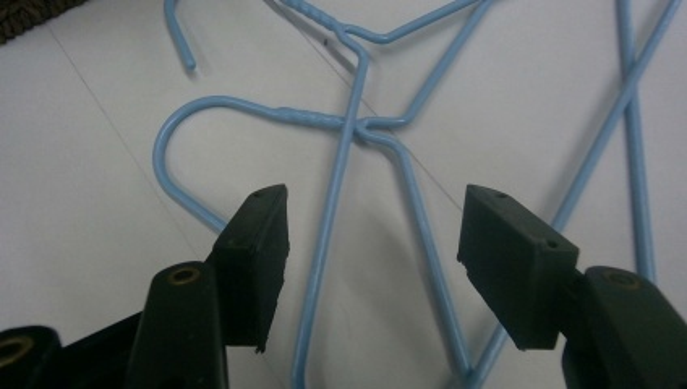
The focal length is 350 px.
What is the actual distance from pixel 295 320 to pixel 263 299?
0.192 feet

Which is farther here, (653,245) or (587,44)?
(587,44)

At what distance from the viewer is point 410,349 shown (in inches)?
4.87

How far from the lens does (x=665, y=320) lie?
54mm

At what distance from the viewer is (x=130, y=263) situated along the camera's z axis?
0.130 m

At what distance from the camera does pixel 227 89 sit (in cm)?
15.3

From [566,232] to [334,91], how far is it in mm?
111

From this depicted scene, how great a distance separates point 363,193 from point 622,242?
0.342 feet

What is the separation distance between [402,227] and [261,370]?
2.82 inches

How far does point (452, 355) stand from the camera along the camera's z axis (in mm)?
123

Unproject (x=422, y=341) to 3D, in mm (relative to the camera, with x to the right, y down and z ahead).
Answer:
(28, 52, 125)

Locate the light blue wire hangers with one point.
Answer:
[344, 151]

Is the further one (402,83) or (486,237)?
(402,83)

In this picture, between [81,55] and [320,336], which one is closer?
[320,336]

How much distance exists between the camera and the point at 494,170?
0.145m

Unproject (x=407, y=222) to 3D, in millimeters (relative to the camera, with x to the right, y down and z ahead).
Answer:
(25, 11, 137)

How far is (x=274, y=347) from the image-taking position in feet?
0.402

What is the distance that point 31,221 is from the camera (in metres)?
0.133
